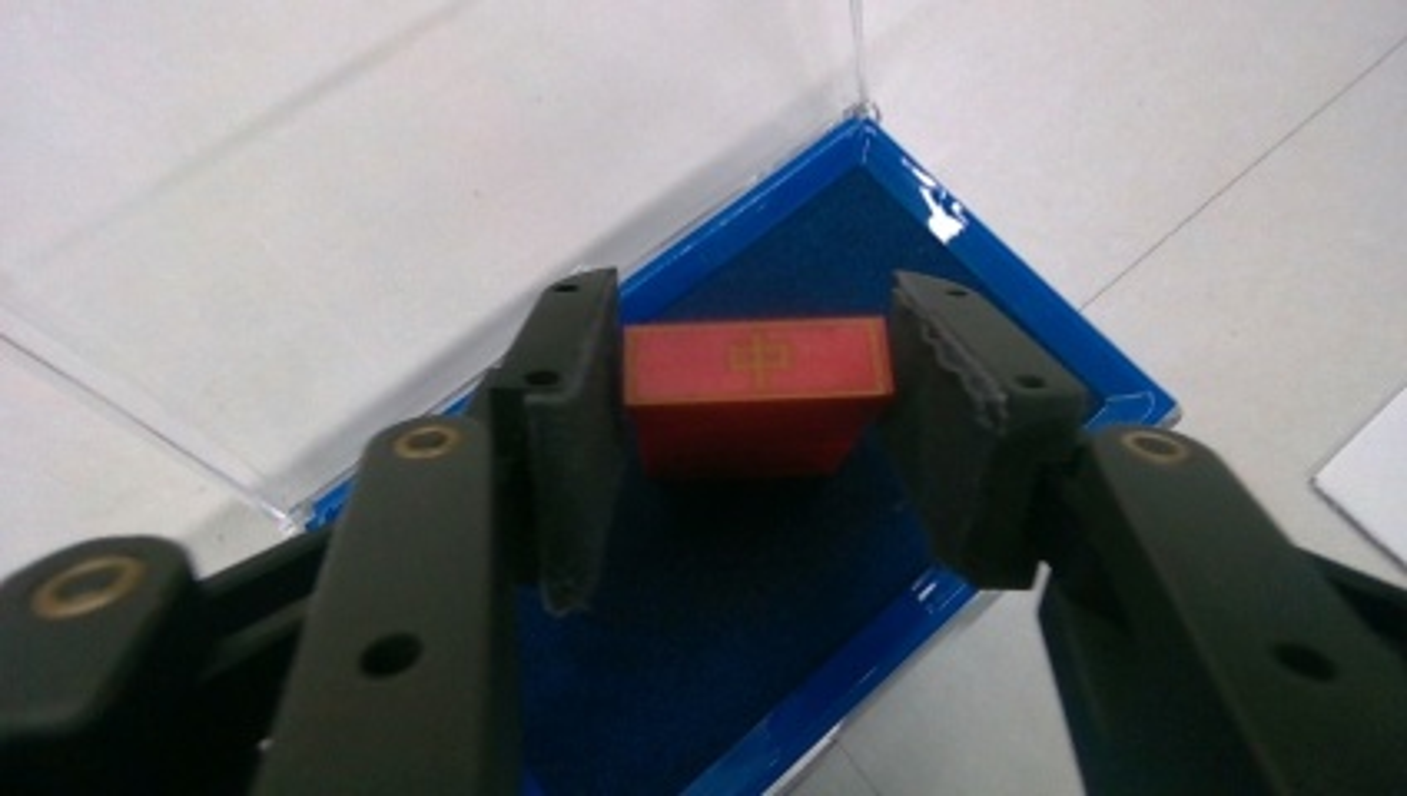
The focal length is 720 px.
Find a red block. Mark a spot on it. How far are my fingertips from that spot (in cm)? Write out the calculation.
Where the fingertips would meet: pixel (735, 367), depth: about 10.8 cm
Red block: pixel (754, 389), depth: about 9.5 cm
Ahead = object depth - fingertip depth = 9.5 - 10.8 = -1.3 cm
Right of the fingertips: about 0.2 cm
Down from the fingertips: about 0.3 cm
Distance = sqrt(ahead^2 + right^2 + down^2) = sqrt((-1.3)^2 + 0.2^2 + 0.3^2) = 1.3 cm
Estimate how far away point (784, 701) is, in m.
0.114
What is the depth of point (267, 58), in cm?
17.5
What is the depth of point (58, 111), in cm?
17.0
